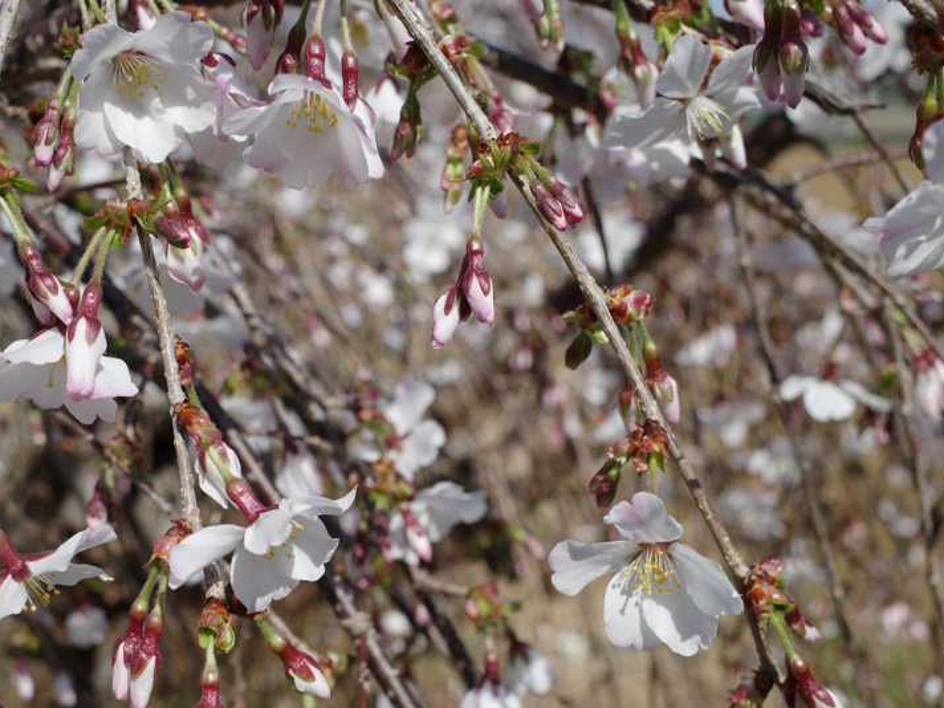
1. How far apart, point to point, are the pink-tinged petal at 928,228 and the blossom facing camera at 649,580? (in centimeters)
7.2
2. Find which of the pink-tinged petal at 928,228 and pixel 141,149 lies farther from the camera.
pixel 141,149
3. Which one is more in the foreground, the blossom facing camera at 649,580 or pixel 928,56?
pixel 928,56
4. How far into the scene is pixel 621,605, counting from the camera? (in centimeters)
17.8
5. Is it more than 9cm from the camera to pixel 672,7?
Yep.
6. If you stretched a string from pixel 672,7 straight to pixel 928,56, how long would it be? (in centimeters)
6.2
